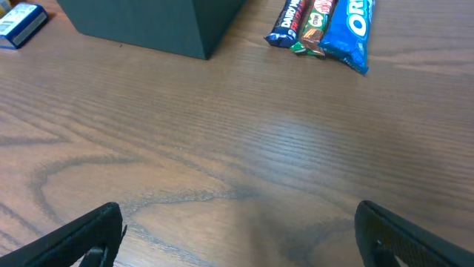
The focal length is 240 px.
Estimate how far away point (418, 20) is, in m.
0.302
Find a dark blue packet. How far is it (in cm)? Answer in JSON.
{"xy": [282, 38], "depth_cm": 27.8}
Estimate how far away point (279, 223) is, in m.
0.184
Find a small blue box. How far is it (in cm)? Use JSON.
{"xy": [22, 22], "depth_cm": 33.2}
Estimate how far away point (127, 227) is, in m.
0.190
